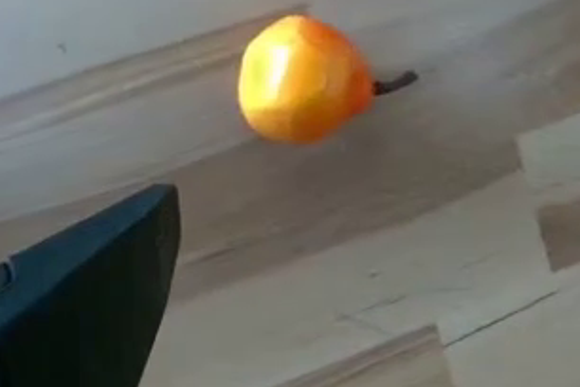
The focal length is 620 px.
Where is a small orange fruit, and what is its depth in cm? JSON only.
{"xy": [306, 80], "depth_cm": 14.8}
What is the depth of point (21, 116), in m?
0.16
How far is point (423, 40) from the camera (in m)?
0.18
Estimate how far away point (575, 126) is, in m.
0.19
